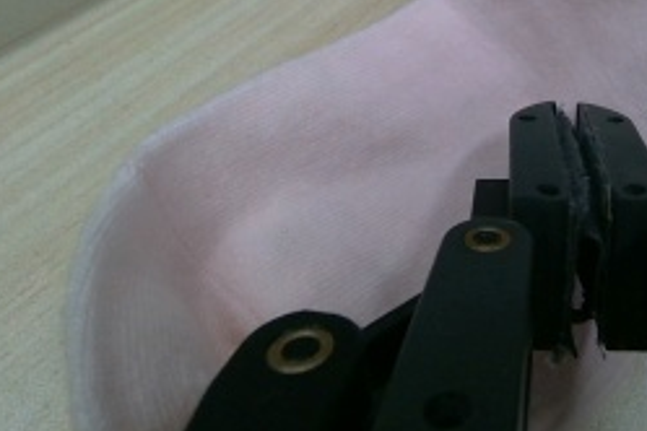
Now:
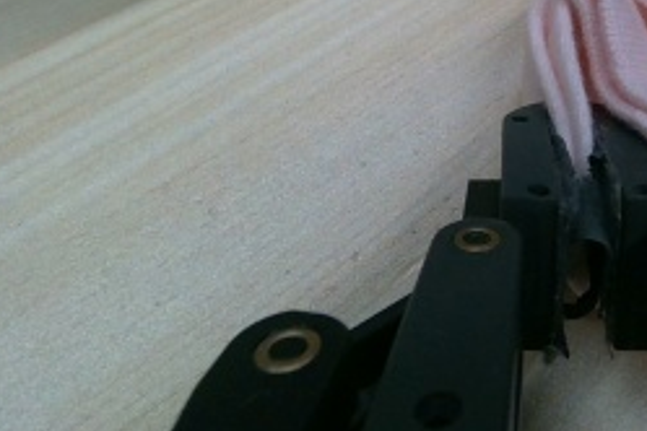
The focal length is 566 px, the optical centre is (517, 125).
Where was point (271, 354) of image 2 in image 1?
on the gripper
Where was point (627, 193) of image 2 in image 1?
on the gripper
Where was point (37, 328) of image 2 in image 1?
out of view
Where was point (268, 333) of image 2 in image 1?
on the gripper
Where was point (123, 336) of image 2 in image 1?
out of view
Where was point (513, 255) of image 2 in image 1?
on the gripper
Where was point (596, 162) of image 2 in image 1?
on the gripper
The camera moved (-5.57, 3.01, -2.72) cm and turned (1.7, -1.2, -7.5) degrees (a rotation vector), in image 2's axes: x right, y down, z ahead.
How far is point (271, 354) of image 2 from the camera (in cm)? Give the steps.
In image 1: it moves with the camera, so can't triangulate
Depth ≈ 5.8 cm
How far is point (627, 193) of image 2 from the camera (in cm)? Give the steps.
In image 1: it moves with the camera, so can't triangulate
Depth ≈ 7.1 cm
